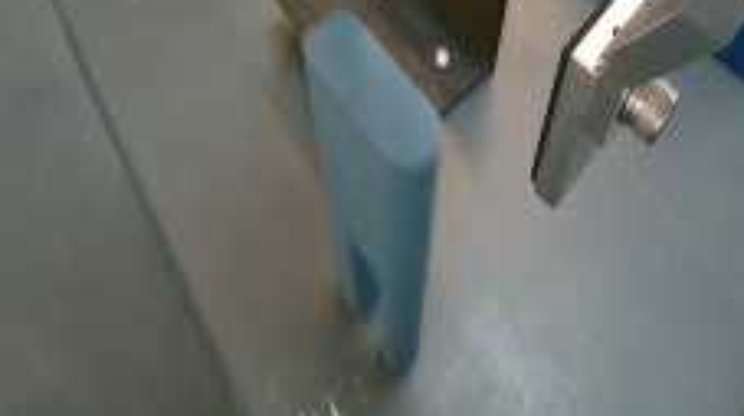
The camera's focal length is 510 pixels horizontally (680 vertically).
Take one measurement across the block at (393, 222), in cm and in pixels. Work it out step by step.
True size ≈ 13.4 cm
Edge pixels: (361, 24), (415, 351)
Size in the image = √((415 - 361)² + (351 - 24)²) = 331 px
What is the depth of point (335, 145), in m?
0.179
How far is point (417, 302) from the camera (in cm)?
21.6
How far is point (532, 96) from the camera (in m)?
0.350
